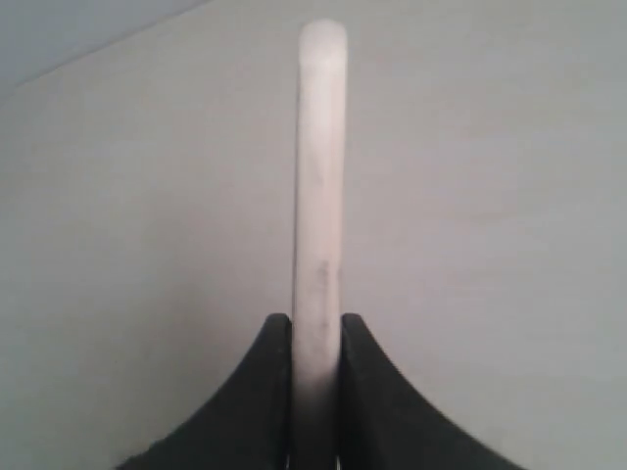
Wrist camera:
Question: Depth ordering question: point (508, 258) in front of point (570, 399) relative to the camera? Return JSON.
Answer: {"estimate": false}

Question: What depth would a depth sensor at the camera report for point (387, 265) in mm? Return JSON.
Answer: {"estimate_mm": 245}

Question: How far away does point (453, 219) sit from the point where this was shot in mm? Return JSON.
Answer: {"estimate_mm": 231}

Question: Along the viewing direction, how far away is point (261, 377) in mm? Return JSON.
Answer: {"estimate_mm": 86}

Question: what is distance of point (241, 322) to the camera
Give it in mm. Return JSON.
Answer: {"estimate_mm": 291}

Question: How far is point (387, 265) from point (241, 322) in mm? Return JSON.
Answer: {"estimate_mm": 101}

